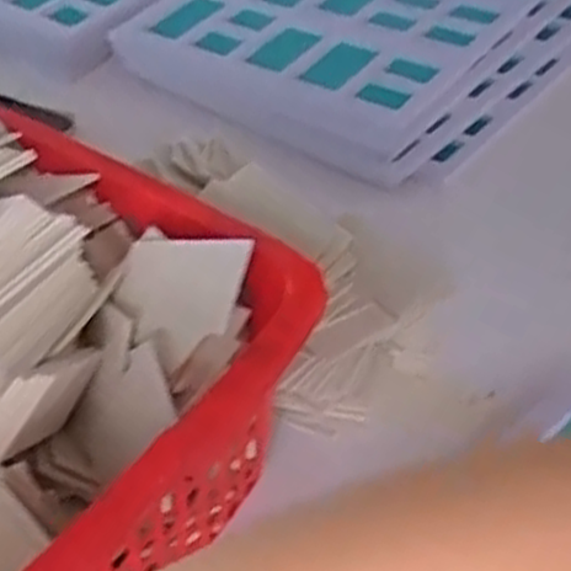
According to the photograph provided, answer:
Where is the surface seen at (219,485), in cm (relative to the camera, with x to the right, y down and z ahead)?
(-3.9, 11.9, 58.0)

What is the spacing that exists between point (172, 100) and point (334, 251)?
17.51 inches

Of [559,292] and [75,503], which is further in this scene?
[559,292]

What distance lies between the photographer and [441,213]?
86.3cm

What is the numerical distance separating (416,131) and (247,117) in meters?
0.155

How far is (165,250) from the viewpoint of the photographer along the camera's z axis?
54.4 centimetres

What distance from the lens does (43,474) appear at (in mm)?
522

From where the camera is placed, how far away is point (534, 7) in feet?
3.266

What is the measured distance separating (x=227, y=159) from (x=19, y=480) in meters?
0.291

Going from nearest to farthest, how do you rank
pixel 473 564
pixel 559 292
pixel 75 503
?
1. pixel 473 564
2. pixel 75 503
3. pixel 559 292

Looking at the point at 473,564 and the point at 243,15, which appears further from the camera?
the point at 243,15

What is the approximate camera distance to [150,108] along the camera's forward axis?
1.005 m

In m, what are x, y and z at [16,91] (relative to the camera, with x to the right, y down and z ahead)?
(-0.291, -0.210, 1.065)

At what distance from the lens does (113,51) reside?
102.9cm

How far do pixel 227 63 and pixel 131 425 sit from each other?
0.520 metres

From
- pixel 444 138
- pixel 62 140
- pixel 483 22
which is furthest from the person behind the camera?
pixel 483 22

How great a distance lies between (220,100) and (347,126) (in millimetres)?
141

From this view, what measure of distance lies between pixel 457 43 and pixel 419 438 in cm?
42.5

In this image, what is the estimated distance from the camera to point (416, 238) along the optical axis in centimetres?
87.6

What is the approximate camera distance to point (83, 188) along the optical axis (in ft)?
2.059

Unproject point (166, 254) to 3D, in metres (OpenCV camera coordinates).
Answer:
(-0.066, -0.017, 0.543)

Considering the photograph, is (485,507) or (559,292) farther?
(559,292)

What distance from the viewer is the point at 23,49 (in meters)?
1.083
